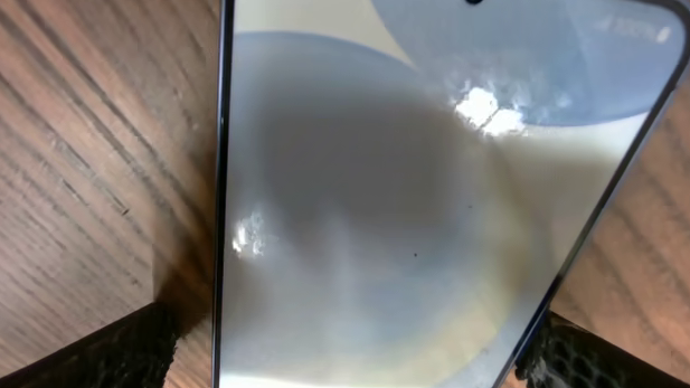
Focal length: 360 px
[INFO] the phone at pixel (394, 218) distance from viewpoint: 8.2 cm
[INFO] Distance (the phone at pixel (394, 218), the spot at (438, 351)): 4.5 cm
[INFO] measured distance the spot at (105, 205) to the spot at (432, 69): 7.5 cm
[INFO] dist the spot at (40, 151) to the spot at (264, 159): 4.6 cm
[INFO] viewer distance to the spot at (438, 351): 10.1 cm
